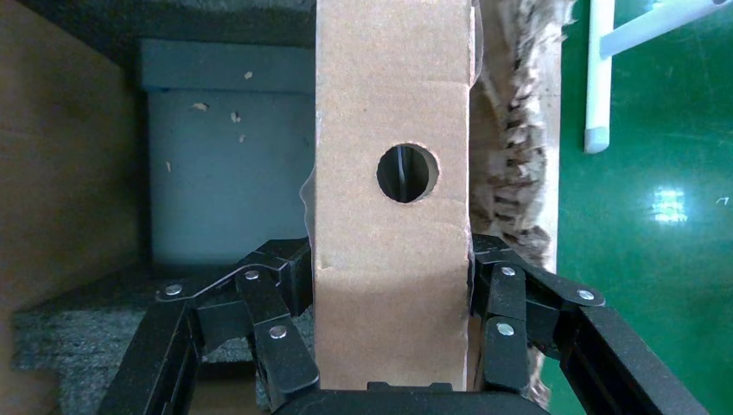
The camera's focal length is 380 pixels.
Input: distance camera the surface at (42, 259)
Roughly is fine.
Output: About 276 millimeters.
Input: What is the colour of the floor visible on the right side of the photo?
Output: Green.
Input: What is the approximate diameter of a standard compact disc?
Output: About 12 centimetres.
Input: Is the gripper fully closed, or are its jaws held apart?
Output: Its jaws are held apart.
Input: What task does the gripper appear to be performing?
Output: Handling a piece of packaging.
